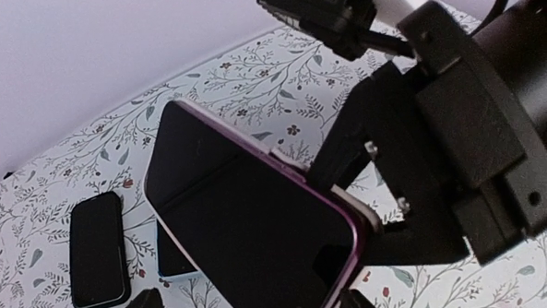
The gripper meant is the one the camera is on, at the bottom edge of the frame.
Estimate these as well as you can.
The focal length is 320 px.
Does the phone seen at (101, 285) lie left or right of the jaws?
left
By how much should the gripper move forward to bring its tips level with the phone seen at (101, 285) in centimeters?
~13.9 centimetres
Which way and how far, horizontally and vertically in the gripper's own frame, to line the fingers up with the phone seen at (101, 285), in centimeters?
left 16.2 centimetres; down 17.6 centimetres
